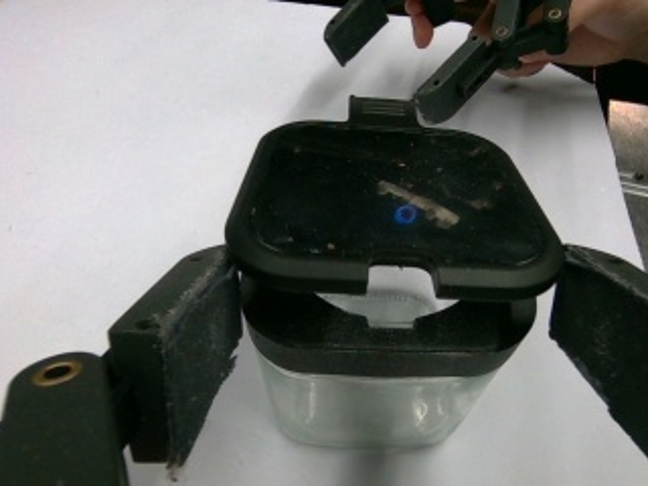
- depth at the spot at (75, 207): 242 millimeters
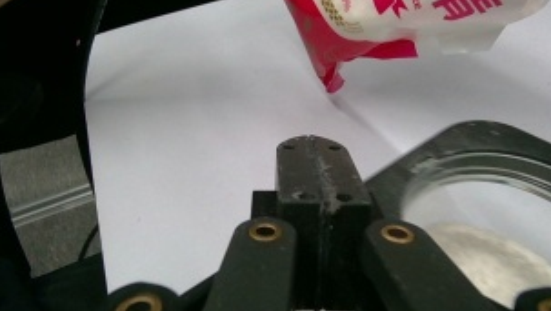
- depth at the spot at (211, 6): 487 millimeters
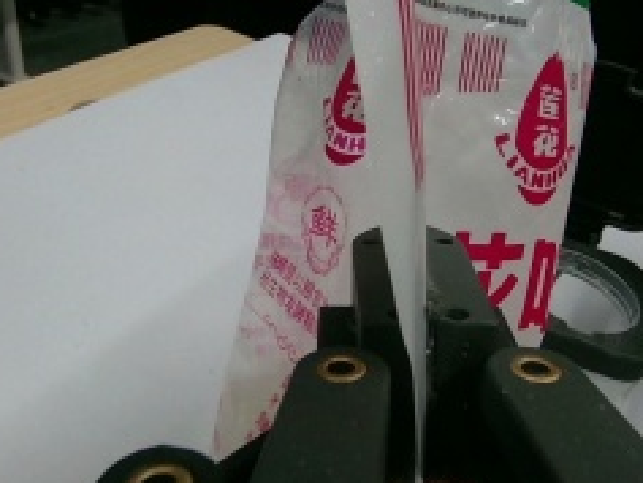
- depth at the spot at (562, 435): 59 millimeters
